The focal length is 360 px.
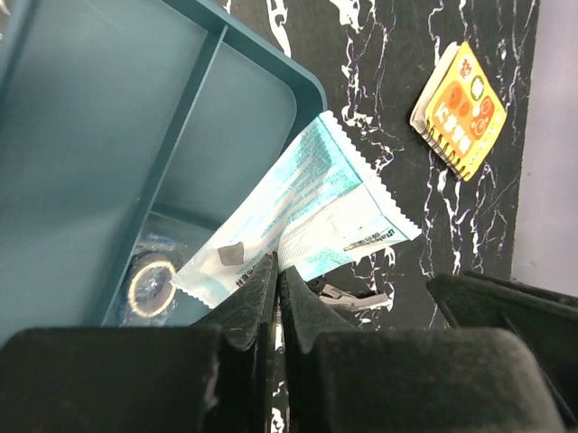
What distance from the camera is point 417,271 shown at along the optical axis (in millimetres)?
369

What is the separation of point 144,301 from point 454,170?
29.2 centimetres

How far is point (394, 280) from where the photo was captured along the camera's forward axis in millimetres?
353

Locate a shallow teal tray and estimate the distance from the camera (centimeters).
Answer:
(108, 135), 18.7 centimeters

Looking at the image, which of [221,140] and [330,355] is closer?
[330,355]

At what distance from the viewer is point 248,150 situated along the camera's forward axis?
229 millimetres

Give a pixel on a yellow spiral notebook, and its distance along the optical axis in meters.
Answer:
[459, 113], 0.307 meters

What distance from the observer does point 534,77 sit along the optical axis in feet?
1.217

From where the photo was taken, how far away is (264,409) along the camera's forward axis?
2.66 inches

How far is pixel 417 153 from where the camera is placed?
0.313 metres

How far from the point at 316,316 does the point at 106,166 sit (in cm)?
15.7

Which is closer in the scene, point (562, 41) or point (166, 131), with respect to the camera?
point (166, 131)

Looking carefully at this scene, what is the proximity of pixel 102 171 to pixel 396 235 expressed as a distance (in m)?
0.156

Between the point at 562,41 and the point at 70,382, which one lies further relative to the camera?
the point at 562,41

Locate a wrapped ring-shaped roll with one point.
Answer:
(151, 285)

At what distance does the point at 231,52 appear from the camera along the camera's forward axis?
204 millimetres

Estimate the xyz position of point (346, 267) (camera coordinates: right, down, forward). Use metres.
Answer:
(0.056, 0.043, 0.311)

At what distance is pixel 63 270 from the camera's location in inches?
7.72

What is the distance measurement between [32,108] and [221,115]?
0.311 feet

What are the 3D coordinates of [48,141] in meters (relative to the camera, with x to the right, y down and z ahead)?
(-0.116, -0.039, 0.174)
